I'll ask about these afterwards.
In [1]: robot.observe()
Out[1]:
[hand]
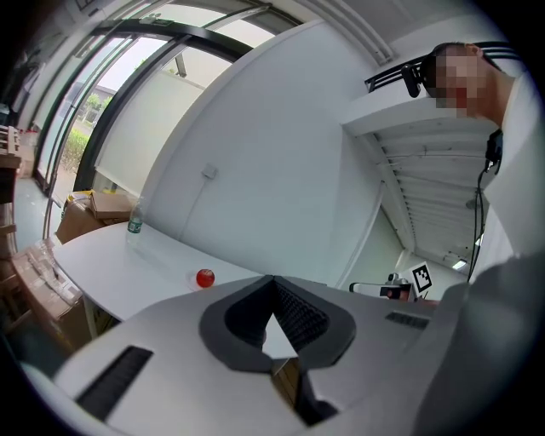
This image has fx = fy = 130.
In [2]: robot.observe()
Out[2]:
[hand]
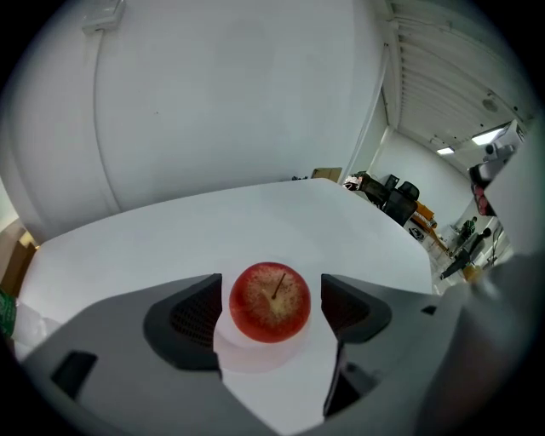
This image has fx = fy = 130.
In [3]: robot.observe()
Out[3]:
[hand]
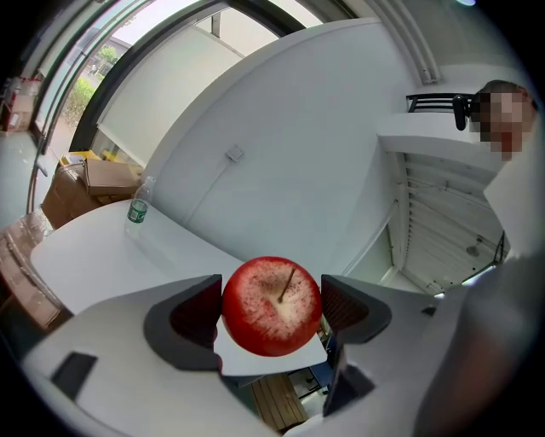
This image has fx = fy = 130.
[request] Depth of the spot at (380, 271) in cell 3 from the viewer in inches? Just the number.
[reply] 117.1
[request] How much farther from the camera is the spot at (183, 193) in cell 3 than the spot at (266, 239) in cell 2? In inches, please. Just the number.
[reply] 15.1
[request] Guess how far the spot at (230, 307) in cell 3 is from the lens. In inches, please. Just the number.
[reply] 3.5
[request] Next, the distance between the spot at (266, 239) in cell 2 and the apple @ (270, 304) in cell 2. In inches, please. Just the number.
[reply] 6.0
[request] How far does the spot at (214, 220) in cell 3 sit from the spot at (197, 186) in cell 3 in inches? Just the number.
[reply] 8.7
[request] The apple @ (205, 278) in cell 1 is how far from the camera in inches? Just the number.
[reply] 18.5
